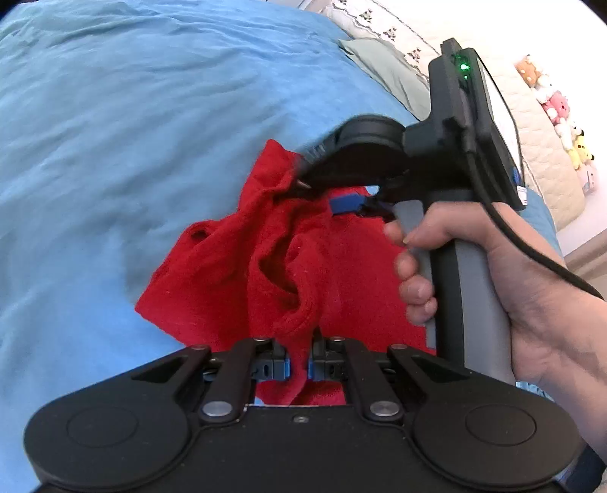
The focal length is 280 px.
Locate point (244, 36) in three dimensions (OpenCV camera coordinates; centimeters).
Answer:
(-10.6, -42.3, 40.0)

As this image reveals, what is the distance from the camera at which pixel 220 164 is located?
243mm

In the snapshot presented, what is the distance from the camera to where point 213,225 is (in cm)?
19.4

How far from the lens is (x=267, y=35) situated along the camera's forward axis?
1.535ft

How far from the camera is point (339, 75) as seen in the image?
0.598m

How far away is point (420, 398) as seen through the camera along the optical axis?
6.4 centimetres

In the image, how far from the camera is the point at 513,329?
10.7 cm

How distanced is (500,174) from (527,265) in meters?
0.051

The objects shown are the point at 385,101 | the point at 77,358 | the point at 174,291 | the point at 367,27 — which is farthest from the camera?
the point at 367,27

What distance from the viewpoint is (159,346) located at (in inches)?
5.73

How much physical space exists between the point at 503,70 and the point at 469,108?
1511mm

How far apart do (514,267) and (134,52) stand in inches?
16.33

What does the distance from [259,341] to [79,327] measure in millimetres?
108

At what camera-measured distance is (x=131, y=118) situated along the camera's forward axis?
20.0 cm

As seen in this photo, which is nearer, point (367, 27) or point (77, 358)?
point (77, 358)

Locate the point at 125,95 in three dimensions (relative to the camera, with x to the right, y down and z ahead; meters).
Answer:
(-0.175, -0.165, 0.204)

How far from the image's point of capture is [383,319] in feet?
0.846

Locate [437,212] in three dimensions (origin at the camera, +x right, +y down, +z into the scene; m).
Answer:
(0.068, -0.024, 0.127)

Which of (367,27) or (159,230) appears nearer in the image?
(159,230)

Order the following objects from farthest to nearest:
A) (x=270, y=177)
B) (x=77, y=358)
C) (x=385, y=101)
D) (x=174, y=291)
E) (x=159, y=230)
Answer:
(x=385, y=101)
(x=270, y=177)
(x=159, y=230)
(x=174, y=291)
(x=77, y=358)

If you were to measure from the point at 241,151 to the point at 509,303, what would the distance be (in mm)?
261

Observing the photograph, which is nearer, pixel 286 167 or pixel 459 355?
pixel 459 355

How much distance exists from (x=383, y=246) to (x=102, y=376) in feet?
0.955
